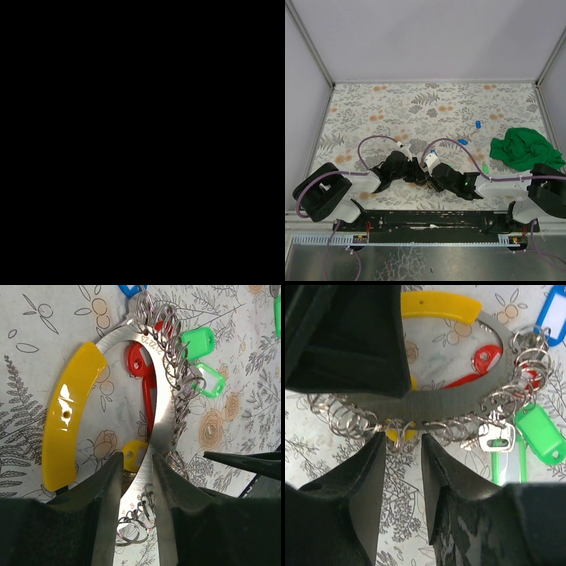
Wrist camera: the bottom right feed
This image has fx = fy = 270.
[request] How far must the arm move sideways so the gripper is aligned with the blue tagged key at (558, 306) in mm? Format: JSON Count right as positive.
[reply] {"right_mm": 109}
[request] How much further along its pointing direction must the tool tip go to reach the level of the blue tagged key at (558, 306) in mm? Format: JSON
[reply] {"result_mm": 92}
